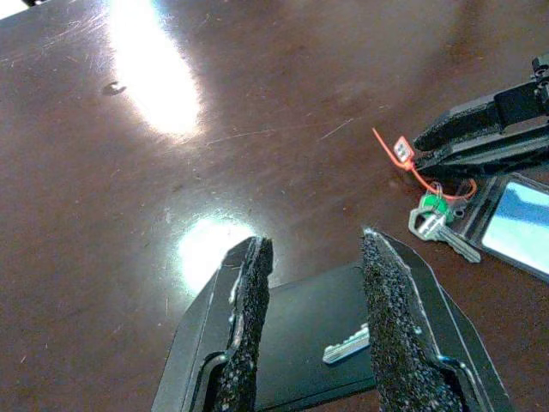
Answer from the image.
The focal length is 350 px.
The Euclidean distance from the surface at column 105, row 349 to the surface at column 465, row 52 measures 33.9 cm.
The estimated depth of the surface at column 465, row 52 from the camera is 28.2 cm.
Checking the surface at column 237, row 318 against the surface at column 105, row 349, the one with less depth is the surface at column 237, row 318.
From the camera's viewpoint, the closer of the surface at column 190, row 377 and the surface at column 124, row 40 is the surface at column 190, row 377.
